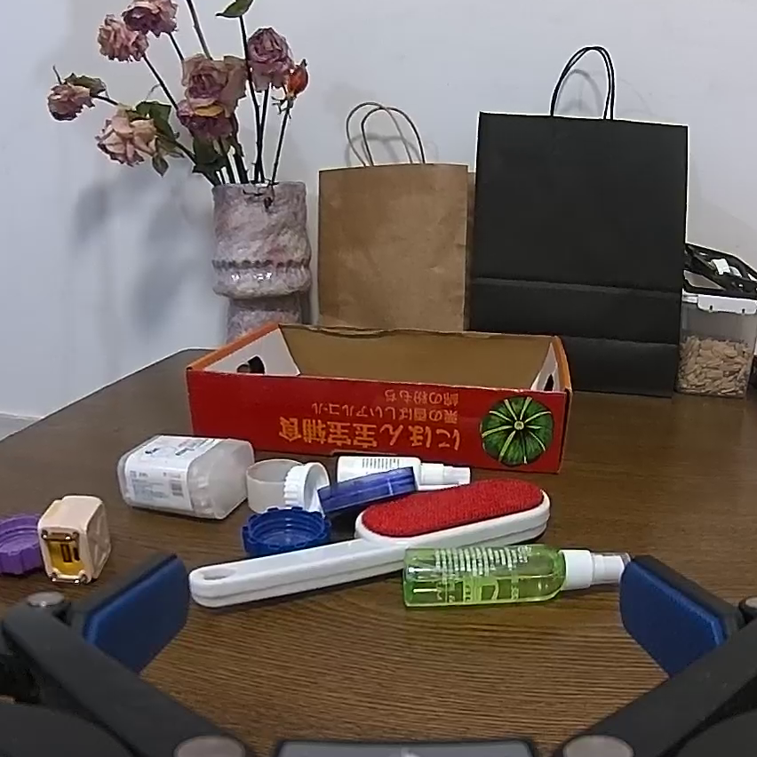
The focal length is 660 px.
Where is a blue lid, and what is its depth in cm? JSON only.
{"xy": [343, 498], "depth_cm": 41.4}
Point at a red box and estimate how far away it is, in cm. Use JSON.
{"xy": [457, 398], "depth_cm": 52.0}
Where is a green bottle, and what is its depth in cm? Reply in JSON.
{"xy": [476, 575], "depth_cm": 33.9}
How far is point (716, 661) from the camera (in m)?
0.072
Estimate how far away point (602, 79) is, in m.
0.767
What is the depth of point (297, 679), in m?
0.290
